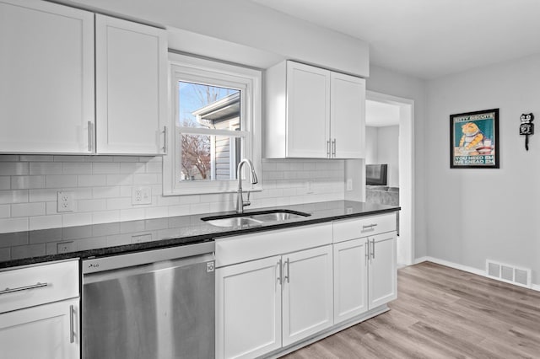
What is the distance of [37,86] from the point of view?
1629mm

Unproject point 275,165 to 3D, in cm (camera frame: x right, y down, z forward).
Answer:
(5, -13, 295)

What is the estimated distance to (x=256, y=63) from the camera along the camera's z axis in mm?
2691

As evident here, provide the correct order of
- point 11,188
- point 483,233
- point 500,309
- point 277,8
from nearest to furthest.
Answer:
point 11,188, point 277,8, point 500,309, point 483,233

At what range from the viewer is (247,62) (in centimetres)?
266

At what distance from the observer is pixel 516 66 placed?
354 cm

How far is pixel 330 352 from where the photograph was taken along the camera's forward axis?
2.28m

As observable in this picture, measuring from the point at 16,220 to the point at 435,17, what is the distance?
334 centimetres

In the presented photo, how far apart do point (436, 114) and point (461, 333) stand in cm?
283

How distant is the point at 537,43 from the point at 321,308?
332cm

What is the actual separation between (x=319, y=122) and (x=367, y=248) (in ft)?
3.78

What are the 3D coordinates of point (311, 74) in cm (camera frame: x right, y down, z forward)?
(36, -90, 272)

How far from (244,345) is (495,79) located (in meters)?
3.97

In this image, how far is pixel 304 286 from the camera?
2.27 m

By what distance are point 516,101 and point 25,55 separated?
14.6ft

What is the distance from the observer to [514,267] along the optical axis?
357 cm

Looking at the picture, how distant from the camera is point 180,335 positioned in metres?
1.72

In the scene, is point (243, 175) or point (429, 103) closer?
point (243, 175)

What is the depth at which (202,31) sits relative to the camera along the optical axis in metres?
2.11

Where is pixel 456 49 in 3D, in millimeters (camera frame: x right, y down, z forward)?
(1948, -1365, 3312)

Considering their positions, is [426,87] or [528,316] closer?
[528,316]

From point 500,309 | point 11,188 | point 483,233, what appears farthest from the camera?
point 483,233

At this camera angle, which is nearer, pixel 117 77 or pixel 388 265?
pixel 117 77
